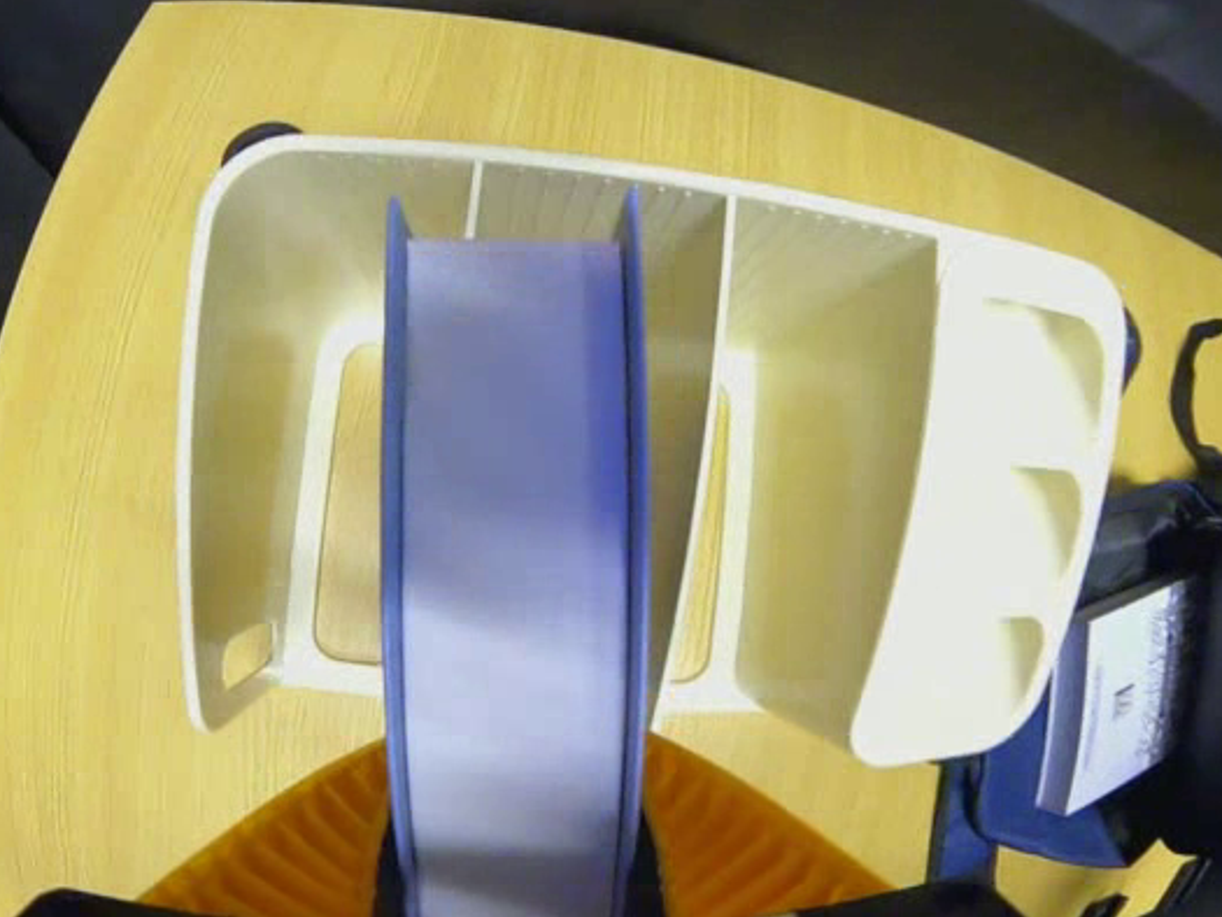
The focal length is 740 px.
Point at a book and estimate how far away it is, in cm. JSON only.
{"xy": [515, 629], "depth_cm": 10.7}
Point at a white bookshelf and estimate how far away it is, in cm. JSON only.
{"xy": [853, 513], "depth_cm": 28.4}
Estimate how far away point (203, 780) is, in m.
0.336
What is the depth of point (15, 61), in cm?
48.0
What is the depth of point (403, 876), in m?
0.092
